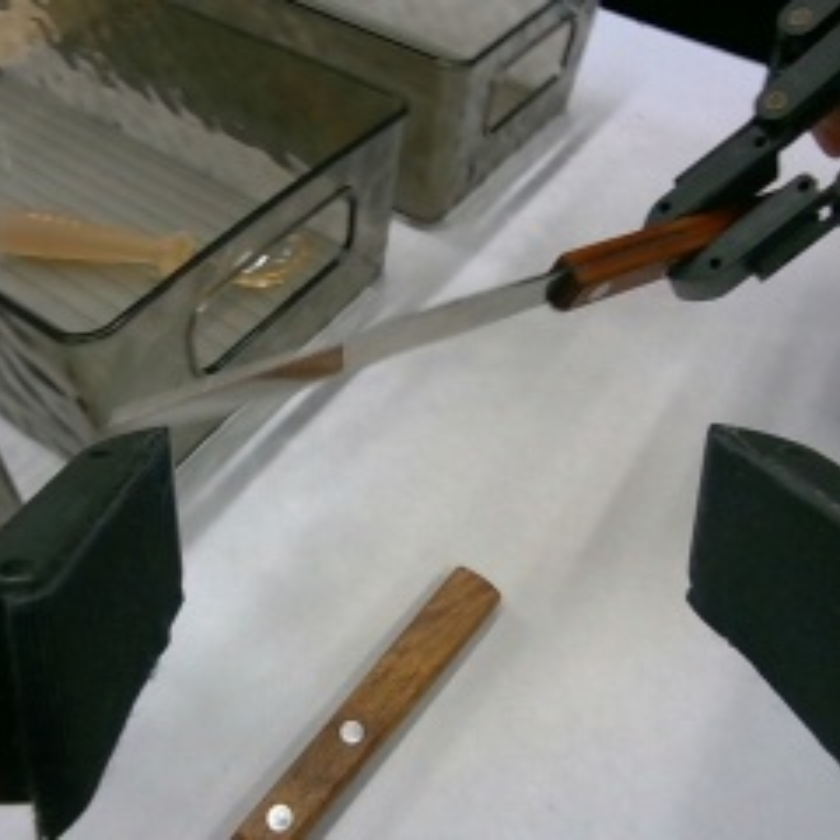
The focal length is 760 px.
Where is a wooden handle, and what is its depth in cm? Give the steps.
Pixel: (372, 708)
Edges: (348, 696), (391, 732)
Span in the image = √((391 − 348)² + (732 − 696)²) = 56 px
Physical span ≈ 1.4 cm
Distance from the camera = focal length × physical span / span in the image = 760 × 1.4 / 56 = 19.0 cm
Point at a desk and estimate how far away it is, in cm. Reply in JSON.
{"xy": [617, 526], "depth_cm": 25.4}
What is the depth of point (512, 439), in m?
0.274
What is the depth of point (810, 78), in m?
0.193
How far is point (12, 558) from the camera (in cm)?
6.8
